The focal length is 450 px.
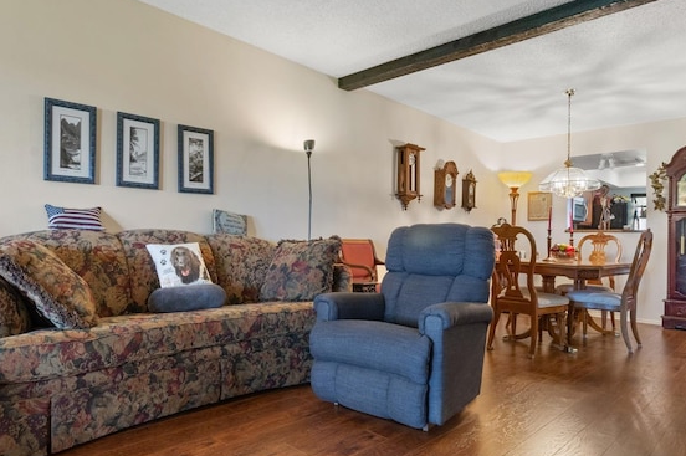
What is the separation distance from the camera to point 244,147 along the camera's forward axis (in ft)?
12.5

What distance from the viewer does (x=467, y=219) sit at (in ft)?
20.6

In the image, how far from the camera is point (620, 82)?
4.27 m

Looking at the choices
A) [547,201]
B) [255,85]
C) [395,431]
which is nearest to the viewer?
[395,431]

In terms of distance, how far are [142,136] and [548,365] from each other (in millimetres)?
3373

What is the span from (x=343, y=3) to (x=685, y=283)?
4.74 metres

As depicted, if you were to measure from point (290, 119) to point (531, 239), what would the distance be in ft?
7.63

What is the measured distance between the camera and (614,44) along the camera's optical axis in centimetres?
351

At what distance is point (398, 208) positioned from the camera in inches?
206

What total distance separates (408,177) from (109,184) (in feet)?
10.5

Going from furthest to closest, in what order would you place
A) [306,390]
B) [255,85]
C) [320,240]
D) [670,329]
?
[670,329] → [255,85] → [320,240] → [306,390]

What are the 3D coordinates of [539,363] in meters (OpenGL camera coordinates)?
(1.50, -1.03, -3.35)

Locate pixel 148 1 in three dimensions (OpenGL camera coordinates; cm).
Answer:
(-134, 156, -319)

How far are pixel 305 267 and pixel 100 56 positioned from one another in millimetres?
1917

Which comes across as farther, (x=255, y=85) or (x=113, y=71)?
(x=255, y=85)

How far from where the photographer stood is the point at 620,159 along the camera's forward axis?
5.81 m

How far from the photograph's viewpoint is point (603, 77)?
4.16 meters

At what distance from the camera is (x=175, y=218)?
3389 mm

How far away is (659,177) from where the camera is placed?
5.27m

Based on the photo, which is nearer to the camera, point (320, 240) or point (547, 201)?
point (320, 240)

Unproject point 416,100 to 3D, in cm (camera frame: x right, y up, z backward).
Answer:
(84, 145, -513)

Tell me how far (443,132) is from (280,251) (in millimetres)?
3384

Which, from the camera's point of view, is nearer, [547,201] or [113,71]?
[113,71]
